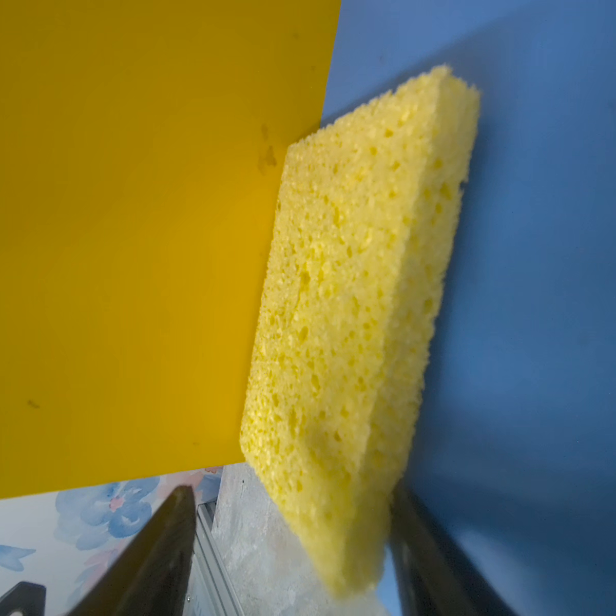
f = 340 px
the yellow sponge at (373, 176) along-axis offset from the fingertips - 3.7 cm
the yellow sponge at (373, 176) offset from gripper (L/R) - right: 2.4 cm
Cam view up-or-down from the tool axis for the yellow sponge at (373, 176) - up
